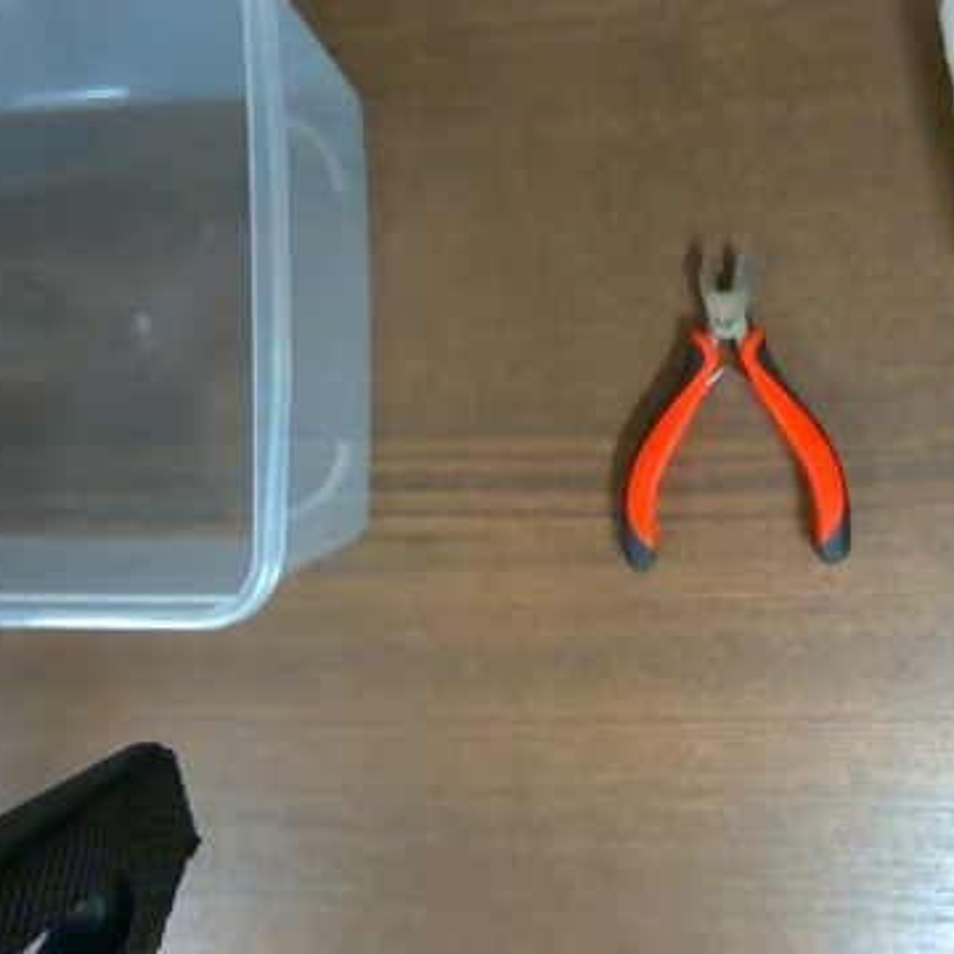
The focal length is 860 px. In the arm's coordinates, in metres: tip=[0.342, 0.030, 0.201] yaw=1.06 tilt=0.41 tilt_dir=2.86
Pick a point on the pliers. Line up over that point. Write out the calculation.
Pliers: at (735, 332)
Where the gripper would land: (649, 561)
Error right in the image ≈ 0.028 m
Error up in the image ≈ 0.077 m
Image right, in the arm's axes = (cos(yaw), sin(yaw)) = (cos(1.06), sin(1.06)) = (0.489, 0.872)
Image up, in the arm's axes = (-sin(yaw), cos(yaw)) = (-0.872, 0.489)
Move = error right × image right + error up × image up = 0.028 × (0.489, 0.872) + 0.077 × (-0.872, 0.489) = (-0.053, 0.062) m
Target = tip + move = (0.342, 0.030) + (-0.053, 0.062) = (0.289, 0.092) m
Distance to move = √((-0.053)² + 0.062²) = 0.082 m
Lined up before the move (within 0.02 m)? 0.082 ≥ 0.02, so no
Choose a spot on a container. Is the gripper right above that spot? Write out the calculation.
Container: at (56, 173)
Where the gripper would land: (649, 561)
Error right in the image ≈ -0.228 m
Error up in the image ≈ 0.141 m
Image right, in the arm's axes = (cos(yaw), sin(yaw)) = (cos(1.06), sin(1.06)) = (0.489, 0.872)
Image up, in the arm's axes = (-sin(yaw), cos(yaw)) = (-0.872, 0.489)
Move = error right × image right + error up × image up = -0.228 × (0.489, 0.872) + 0.141 × (-0.872, 0.489) = (-0.234, -0.130) m
Target = tip + move = (0.342, 0.030) + (-0.234, -0.130) = (0.108, -0.100) m
Distance to move = √((-0.234)² + (-0.130)²) = 0.268 m
Lined up (within 0.02 m)? 0.268 ≥ 0.02, so no
